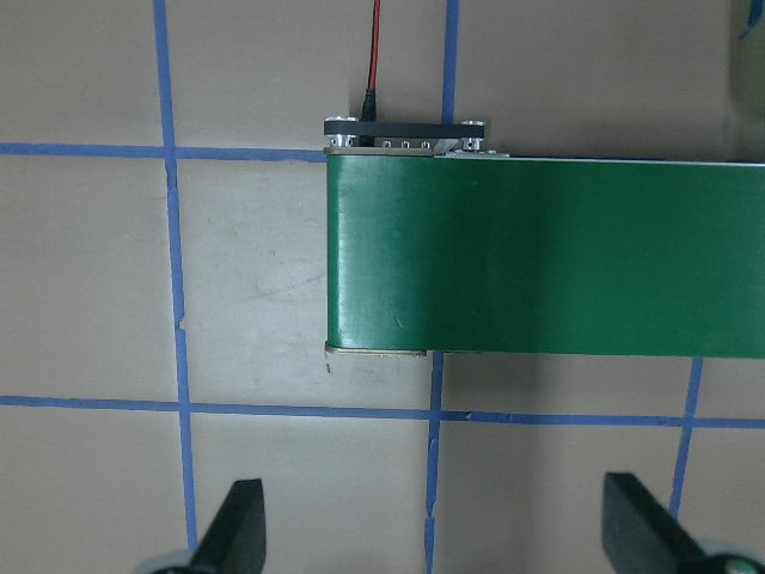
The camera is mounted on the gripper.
Lining up the fingers on the long dark green conveyor belt @ 514,256 means moving them 8.3cm to the right and 5.2cm up.
Seen from the camera, the long dark green conveyor belt @ 514,256 lies at a depth of 42.1cm.
